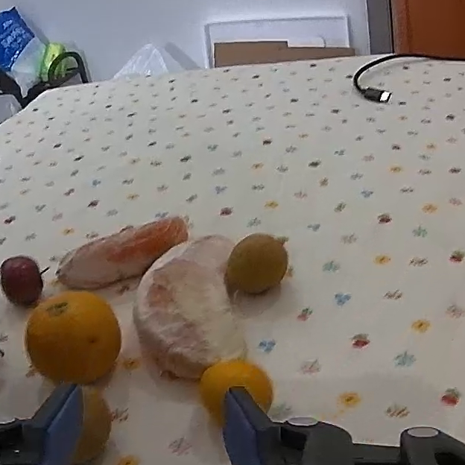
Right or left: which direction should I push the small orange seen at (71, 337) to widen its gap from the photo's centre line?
Left
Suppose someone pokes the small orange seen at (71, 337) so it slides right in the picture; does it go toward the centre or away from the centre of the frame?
Toward the centre
